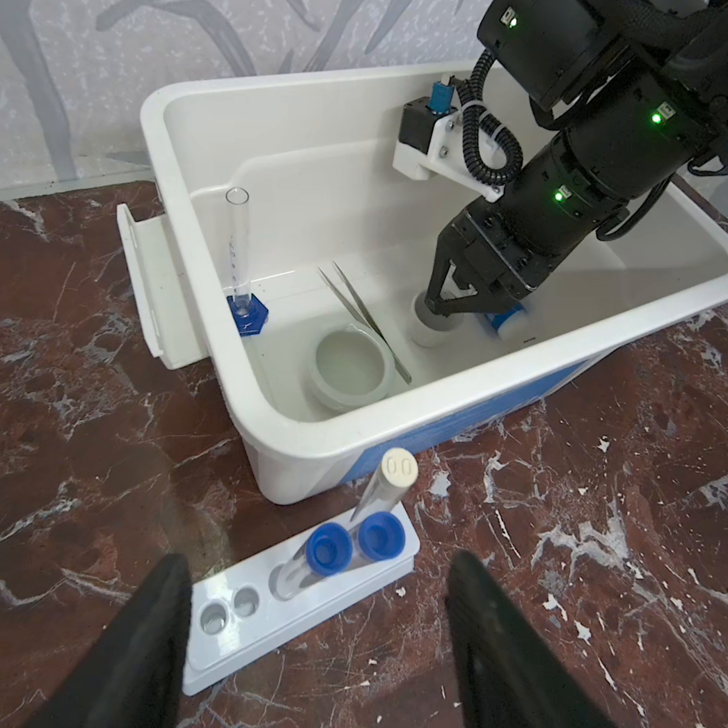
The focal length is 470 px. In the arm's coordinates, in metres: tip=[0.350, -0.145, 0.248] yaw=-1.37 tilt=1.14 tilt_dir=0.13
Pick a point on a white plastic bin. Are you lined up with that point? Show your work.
White plastic bin: pixel (304, 135)
Where the gripper would land if lowered straight down: (255, 669)
Error right in the picture ≈ 0.006 m
Error up in the picture ≈ 0.294 m
Picture right, in the arm's axes = (cos(yaw), sin(yaw)) = (cos(-1.37), sin(-1.37)) = (0.199, -0.980)
Picture up, in the arm's axes = (-sin(yaw), cos(yaw)) = (0.980, 0.199)
Move = error right × picture right + error up × picture up = 0.006 × (0.199, -0.980) + 0.294 × (0.980, 0.199) = (0.289, 0.053) m
Target = tip + move = (0.350, -0.145) + (0.289, 0.053) = (0.639, -0.092) m
Distance to move = √(0.289² + 0.053²) = 0.294 m
Lined up (within 0.02 m)? 0.294 ≥ 0.02, so no
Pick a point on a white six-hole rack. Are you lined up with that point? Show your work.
White six-hole rack: pixel (234, 649)
Where the gripper would land if lowered straight down: (255, 669)
Error right in the picture ≈ -0.013 m
Error up in the picture ≈ 0.005 m
Picture right, in the arm's axes = (cos(yaw), sin(yaw)) = (cos(-1.37), sin(-1.37)) = (0.199, -0.980)
Picture up, in the arm's axes = (-sin(yaw), cos(yaw)) = (0.980, 0.199)
Move = error right × picture right + error up × picture up = -0.013 × (0.199, -0.980) + 0.005 × (0.980, 0.199) = (0.002, 0.014) m
Target = tip + move = (0.350, -0.145) + (0.002, 0.014) = (0.352, -0.131) m
Distance to move = √(0.002² + 0.014²) = 0.014 m
Lined up (within 0.02 m)? 0.014 < 0.02, so yes
